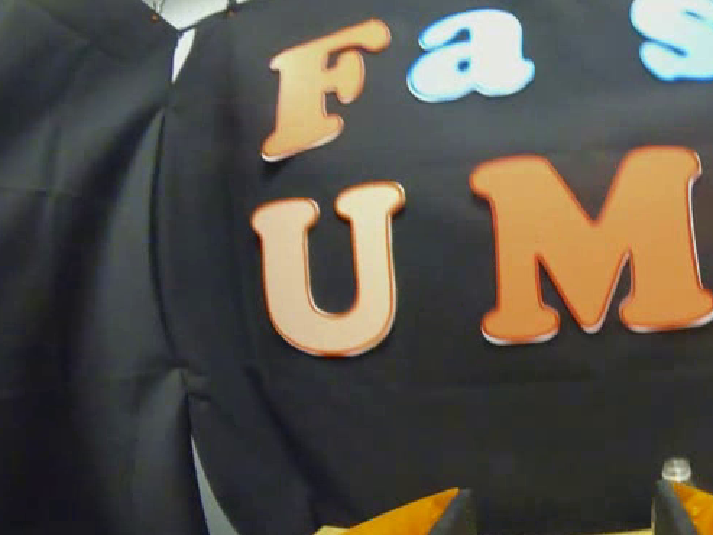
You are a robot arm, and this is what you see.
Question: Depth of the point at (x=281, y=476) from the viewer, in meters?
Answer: 0.823

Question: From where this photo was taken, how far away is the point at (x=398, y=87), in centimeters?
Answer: 71.7

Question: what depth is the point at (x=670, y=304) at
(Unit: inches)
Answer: 18.9

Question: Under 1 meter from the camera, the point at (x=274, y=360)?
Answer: yep

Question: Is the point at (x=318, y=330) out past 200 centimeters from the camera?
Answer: nope

